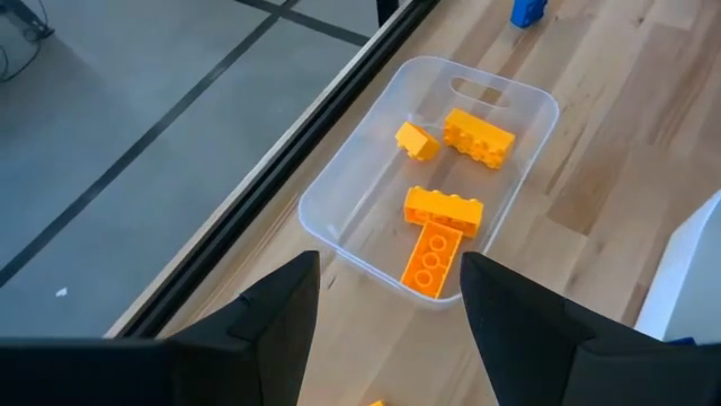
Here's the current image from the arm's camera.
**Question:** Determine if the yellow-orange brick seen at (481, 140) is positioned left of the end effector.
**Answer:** No.

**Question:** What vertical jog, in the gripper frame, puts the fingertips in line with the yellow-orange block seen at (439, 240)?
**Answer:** Down by 77 mm.

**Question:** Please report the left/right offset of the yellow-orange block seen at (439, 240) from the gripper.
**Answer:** Right by 54 mm.

